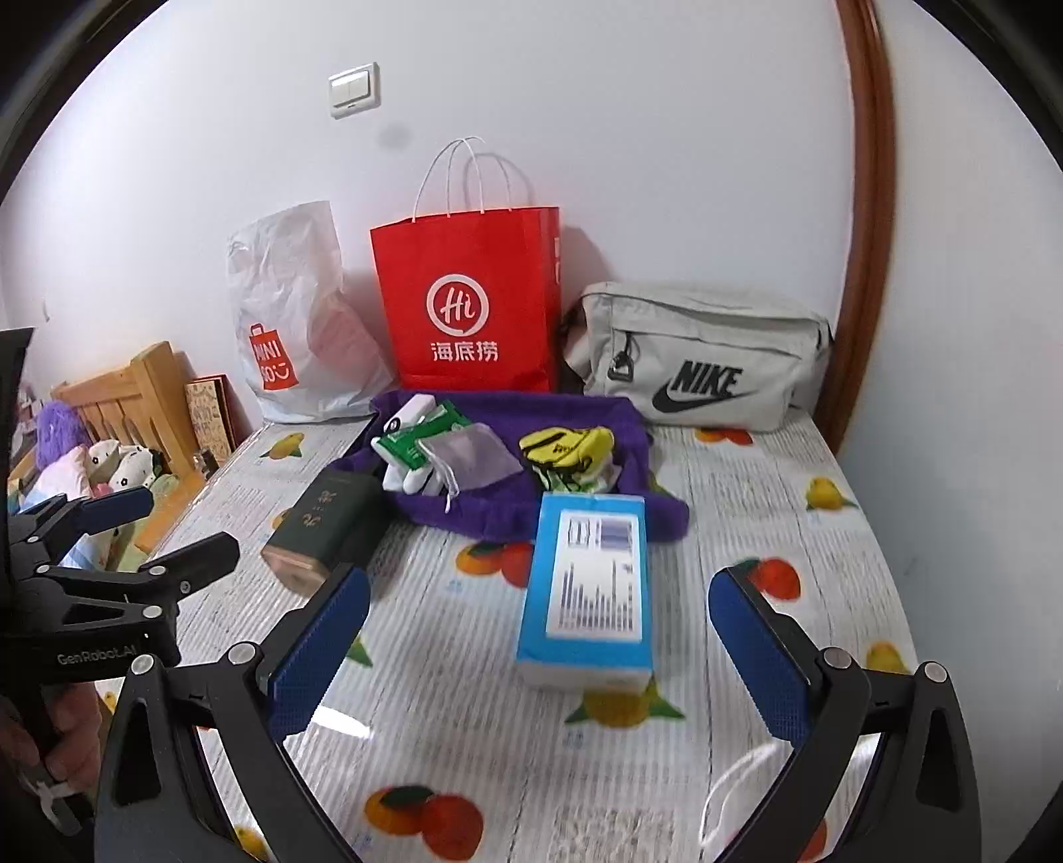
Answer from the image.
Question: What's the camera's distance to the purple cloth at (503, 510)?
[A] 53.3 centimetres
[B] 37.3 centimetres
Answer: B

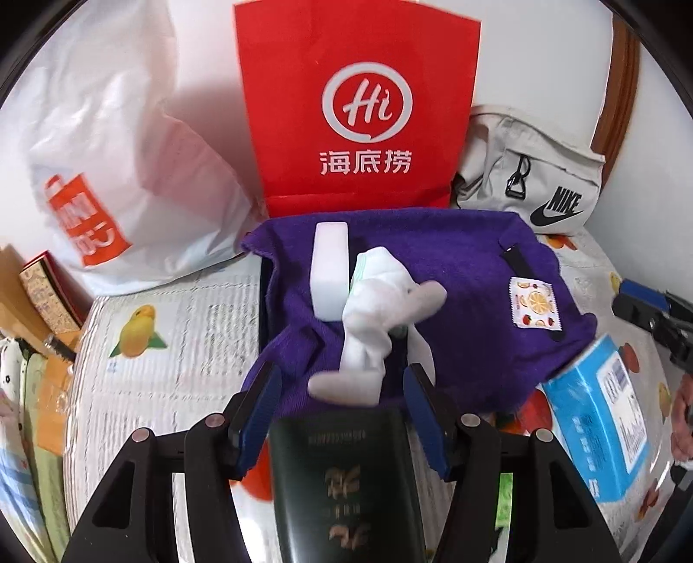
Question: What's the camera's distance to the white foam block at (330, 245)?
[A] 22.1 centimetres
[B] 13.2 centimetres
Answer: A

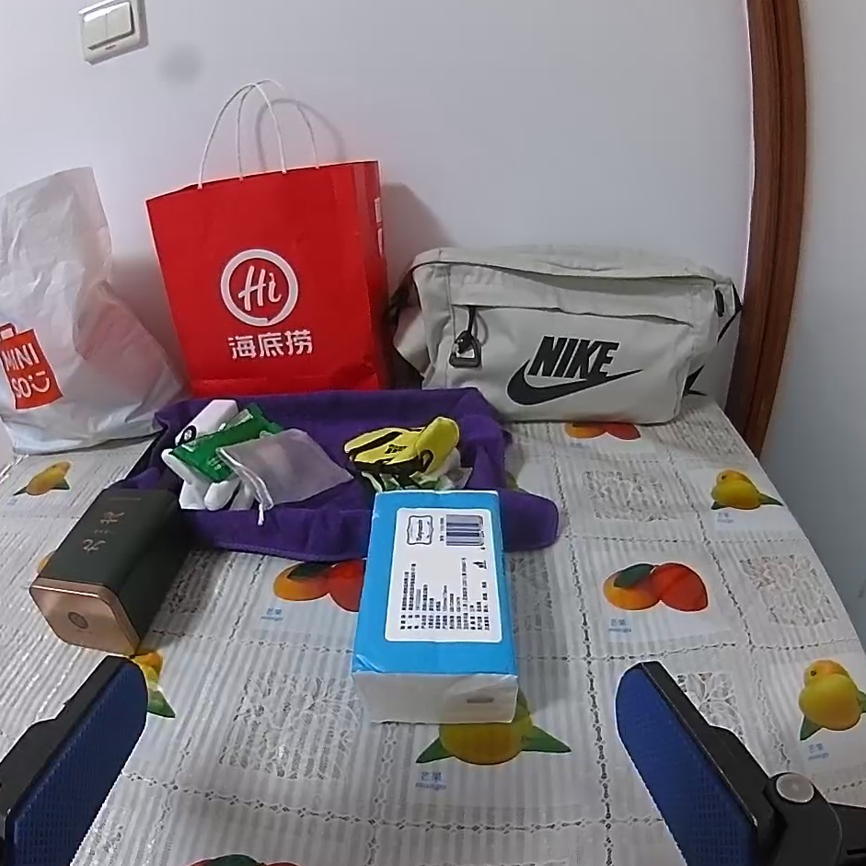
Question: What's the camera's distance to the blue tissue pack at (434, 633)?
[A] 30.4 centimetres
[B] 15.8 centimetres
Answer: A

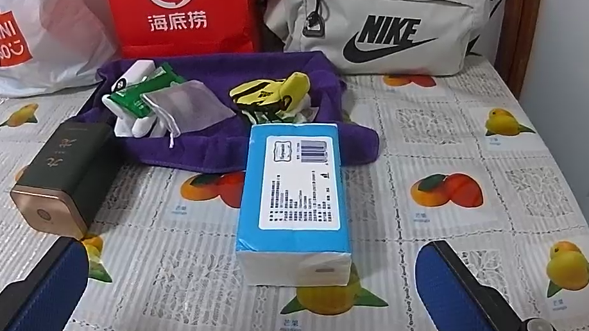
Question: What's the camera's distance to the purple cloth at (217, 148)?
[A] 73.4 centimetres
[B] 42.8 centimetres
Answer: B

